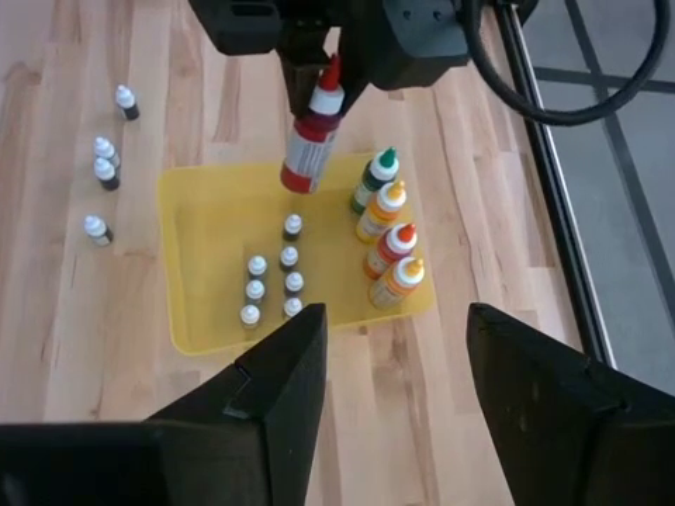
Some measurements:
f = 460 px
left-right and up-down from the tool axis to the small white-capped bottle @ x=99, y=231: Left by 27.1 cm and down by 8.4 cm.
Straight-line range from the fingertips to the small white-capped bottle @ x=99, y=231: 43.6 cm.
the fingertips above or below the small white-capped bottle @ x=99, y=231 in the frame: Below.
